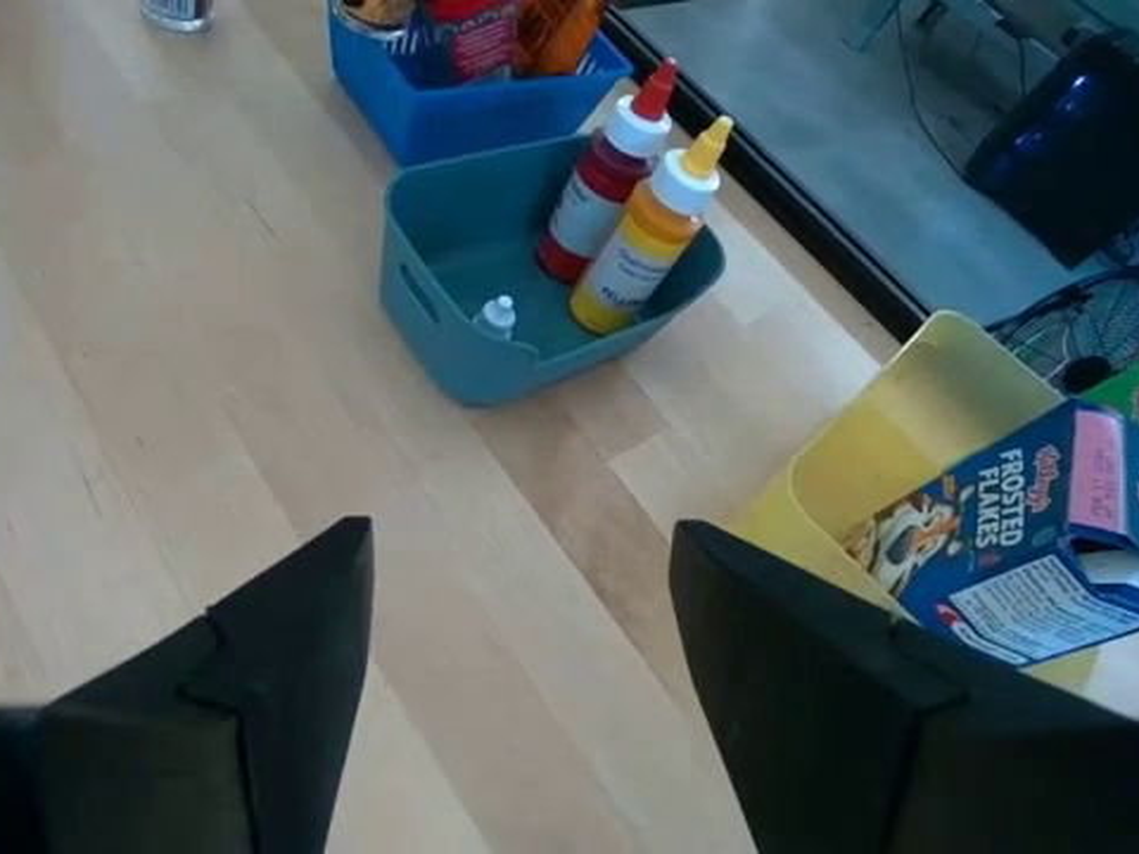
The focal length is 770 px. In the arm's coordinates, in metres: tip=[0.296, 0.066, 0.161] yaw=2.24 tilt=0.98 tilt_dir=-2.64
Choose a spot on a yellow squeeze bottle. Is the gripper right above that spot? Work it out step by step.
Yellow squeeze bottle: pixel (660, 221)
Spot straight below the gripper: (360, 777)
Offset right in the image ≈ 0.106 m
Offset up in the image ≈ 0.217 m
Image right, in the arm's axes = (cos(yaw), sin(yaw)) = (cos(2.24), sin(2.24)) = (-0.620, 0.784)
Image up, in the arm's axes = (-sin(yaw), cos(yaw)) = (-0.784, -0.620)
Move = offset right × image right + offset up × image up = 0.106 × (-0.620, 0.784) + 0.217 × (-0.784, -0.620) = (-0.236, -0.051) m
Goal = tip + move = (0.296, 0.066) + (-0.236, -0.051) = (0.060, 0.015) m
Length of the move = √((-0.236)² + (-0.051)²) = 0.241 m
Lined up (within 0.02 m)? 0.241 ≥ 0.02, so no
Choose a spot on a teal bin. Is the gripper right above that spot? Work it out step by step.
Teal bin: pixel (471, 202)
Spot straight below the gripper: (360, 777)
Offset right in the image ≈ 0.029 m
Offset up in the image ≈ 0.250 m
Image right, in the arm's axes = (cos(yaw), sin(yaw)) = (cos(2.24), sin(2.24)) = (-0.620, 0.784)
Image up, in the arm's axes = (-sin(yaw), cos(yaw)) = (-0.784, -0.620)
Move = offset right × image right + offset up × image up = 0.029 × (-0.620, 0.784) + 0.250 × (-0.784, -0.620) = (-0.214, -0.132) m
Goal = tip + move = (0.296, 0.066) + (-0.214, -0.132) = (0.082, -0.066) m
Length of the move = √((-0.214)² + (-0.132)²) = 0.251 m
Lined up (within 0.02 m)? 0.251 ≥ 0.02, so no
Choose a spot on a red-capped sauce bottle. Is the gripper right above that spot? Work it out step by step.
Red-capped sauce bottle: pixel (618, 157)
Spot straight below the gripper: (360, 777)
Offset right in the image ≈ 0.087 m
Offset up in the image ≈ 0.251 m
Image right, in the arm's axes = (cos(yaw), sin(yaw)) = (cos(2.24), sin(2.24)) = (-0.620, 0.784)
Image up, in the arm's axes = (-sin(yaw), cos(yaw)) = (-0.784, -0.620)
Move = offset right × image right + offset up × image up = 0.087 × (-0.620, 0.784) + 0.251 × (-0.784, -0.620) = (-0.251, -0.087) m
Goal = tip + move = (0.296, 0.066) + (-0.251, -0.087) = (0.045, -0.021) m
Length of the move = √((-0.251)² + (-0.087)²) = 0.266 m
Lined up (within 0.02 m)? 0.266 ≥ 0.02, so no
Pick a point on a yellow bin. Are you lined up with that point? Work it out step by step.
Yellow bin: pixel (955, 392)
Spot straight below the gripper: (360, 777)
Offset right in the image ≈ 0.290 m
Offset up in the image ≈ 0.190 m
Image right, in the arm's axes = (cos(yaw), sin(yaw)) = (cos(2.24), sin(2.24)) = (-0.620, 0.784)
Image up, in the arm's axes = (-sin(yaw), cos(yaw)) = (-0.784, -0.620)
Move = offset right × image right + offset up × image up = 0.290 × (-0.620, 0.784) + 0.190 × (-0.784, -0.620) = (-0.329, 0.110) m
Goal = tip + move = (0.296, 0.066) + (-0.329, 0.110) = (-0.033, 0.176) m
Length of the move = √((-0.329)² + 0.110²) = 0.347 m
Lined up (within 0.02 m)? 0.347 ≥ 0.02, so no
